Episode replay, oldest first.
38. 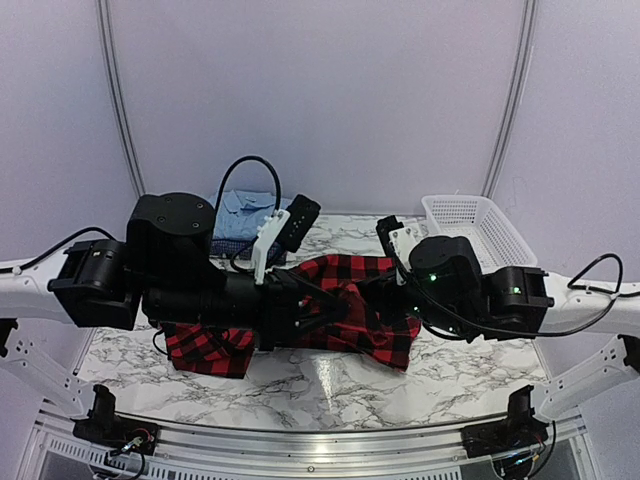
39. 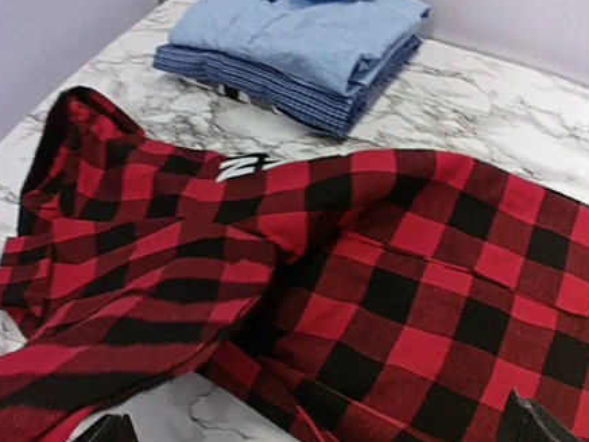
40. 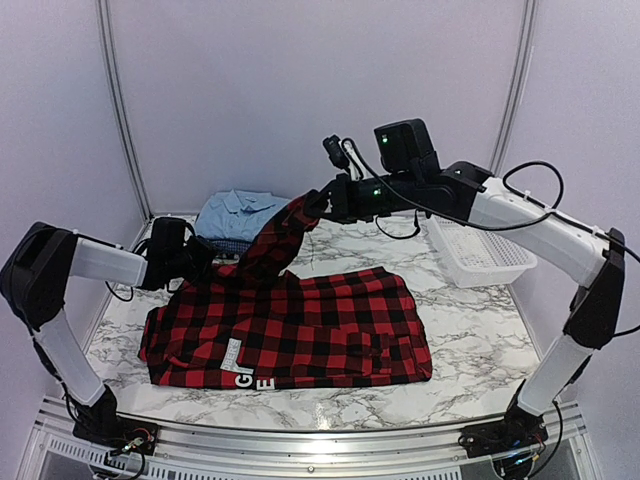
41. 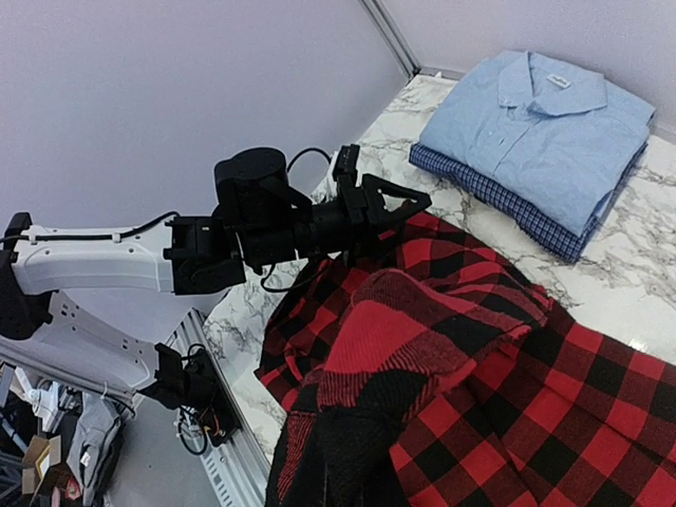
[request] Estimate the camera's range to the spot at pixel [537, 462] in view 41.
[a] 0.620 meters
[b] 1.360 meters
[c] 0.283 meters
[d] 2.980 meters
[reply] c
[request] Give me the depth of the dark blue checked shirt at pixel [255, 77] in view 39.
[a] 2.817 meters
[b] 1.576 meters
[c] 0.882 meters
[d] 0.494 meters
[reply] d
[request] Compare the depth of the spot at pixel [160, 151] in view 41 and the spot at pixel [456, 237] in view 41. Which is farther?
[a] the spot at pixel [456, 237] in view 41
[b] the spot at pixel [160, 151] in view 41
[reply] b
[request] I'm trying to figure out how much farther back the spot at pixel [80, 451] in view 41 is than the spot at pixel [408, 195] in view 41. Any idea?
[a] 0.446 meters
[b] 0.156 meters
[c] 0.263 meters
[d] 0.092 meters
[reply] c
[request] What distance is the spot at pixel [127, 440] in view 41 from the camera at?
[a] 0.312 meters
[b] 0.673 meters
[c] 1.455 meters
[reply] b
